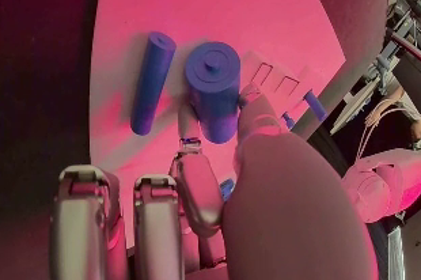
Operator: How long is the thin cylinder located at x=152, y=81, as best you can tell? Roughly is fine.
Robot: 0.05 meters
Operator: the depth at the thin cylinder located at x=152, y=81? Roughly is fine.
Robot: 0.09 meters
